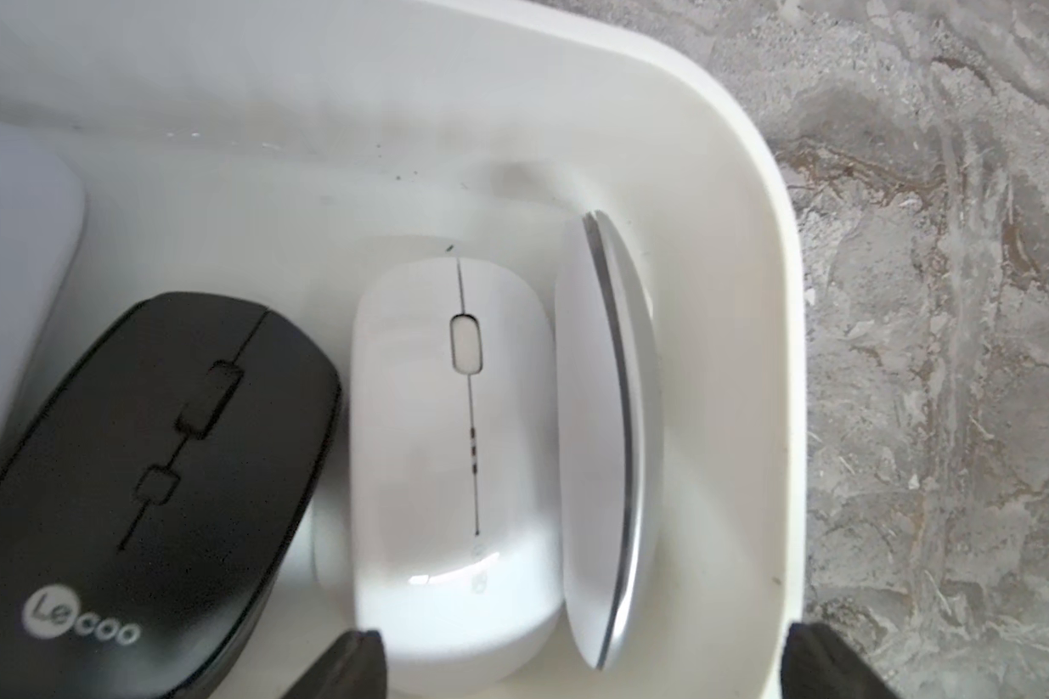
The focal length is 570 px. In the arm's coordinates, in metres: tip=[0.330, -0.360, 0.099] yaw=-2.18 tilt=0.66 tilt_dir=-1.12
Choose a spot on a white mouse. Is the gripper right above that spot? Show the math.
White mouse: at (454, 425)
Going straight down, the gripper lands at: (513, 558)
Offset right in the image ~ -0.015 m
Offset up in the image ~ 0.031 m
Image right, in the arm's axes = (cos(yaw), sin(yaw)) = (cos(-2.18), sin(-2.18)) = (-0.572, -0.820)
Image up, in the arm's axes = (-sin(yaw), cos(yaw)) = (0.820, -0.572)
Move = offset right * image right + offset up * image up = -0.015 * (-0.572, -0.820) + 0.031 * (0.820, -0.572) = (0.034, -0.005) m
Target = tip + move = (0.330, -0.360) + (0.034, -0.005) = (0.364, -0.365) m
Distance to move = sqrt(0.034**2 + (-0.005)**2) = 0.034 m
Lined up (within 0.02 m)? 0.034 >= 0.02, so no
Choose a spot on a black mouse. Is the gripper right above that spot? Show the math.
Black mouse: at (126, 538)
Going straight down, the gripper lands at: (513, 558)
Offset right in the image ~ -0.081 m
Offset up in the image ~ 0.012 m
Image right, in the arm's axes = (cos(yaw), sin(yaw)) = (cos(-2.18), sin(-2.18)) = (-0.572, -0.820)
Image up, in the arm's axes = (-sin(yaw), cos(yaw)) = (0.820, -0.572)
Move = offset right * image right + offset up * image up = -0.081 * (-0.572, -0.820) + 0.012 * (0.820, -0.572) = (0.056, 0.060) m
Target = tip + move = (0.330, -0.360) + (0.056, 0.060) = (0.386, -0.300) m
Distance to move = sqrt(0.056**2 + 0.060**2) = 0.082 m
Lined up (within 0.02 m)? 0.082 >= 0.02, so no
